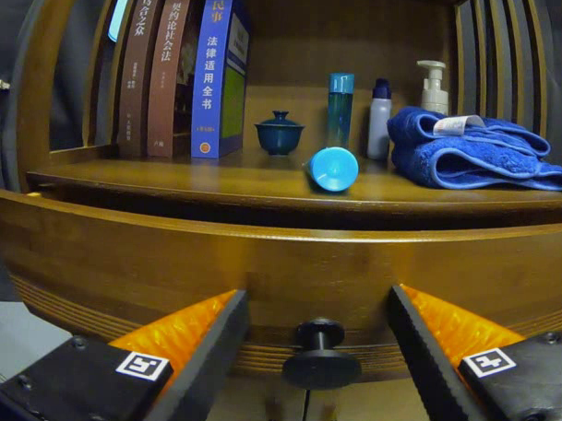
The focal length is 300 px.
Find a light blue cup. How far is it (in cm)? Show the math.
Location: (333, 169)
Edge pixels: (306, 170), (358, 170)
Apparent size = 358 - 306 = 52 px
Real size: about 3.7 cm
Depth = focal length * real size / apparent size = 300 * 3.7 / 52 = 21.3 cm
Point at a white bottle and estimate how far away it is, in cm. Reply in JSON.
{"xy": [379, 121], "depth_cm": 43.3}
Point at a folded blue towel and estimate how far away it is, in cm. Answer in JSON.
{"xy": [472, 151], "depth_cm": 23.8}
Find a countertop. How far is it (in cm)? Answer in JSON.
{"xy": [236, 184], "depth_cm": 21.8}
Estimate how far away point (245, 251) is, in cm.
13.7
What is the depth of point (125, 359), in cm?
5.9
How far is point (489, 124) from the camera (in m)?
0.273
